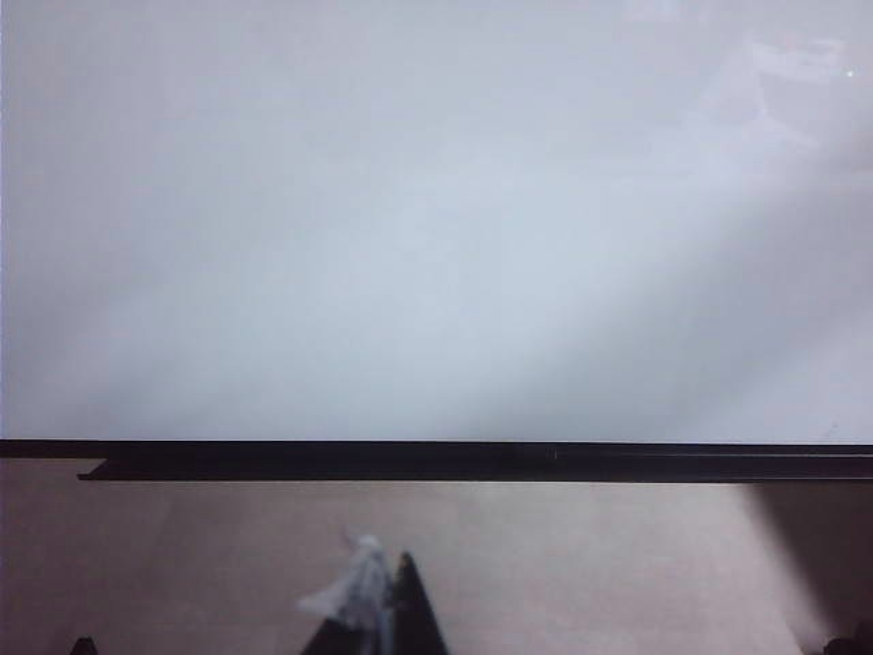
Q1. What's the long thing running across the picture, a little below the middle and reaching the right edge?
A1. A black ledge or tray

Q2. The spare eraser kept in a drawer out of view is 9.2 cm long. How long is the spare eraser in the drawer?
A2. 9.2 cm

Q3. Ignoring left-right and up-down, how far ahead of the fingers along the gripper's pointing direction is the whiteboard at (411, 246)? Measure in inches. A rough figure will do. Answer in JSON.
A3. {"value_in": 12}

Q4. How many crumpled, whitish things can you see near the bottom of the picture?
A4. There is one.

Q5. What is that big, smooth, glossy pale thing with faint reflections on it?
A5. A whiteboard

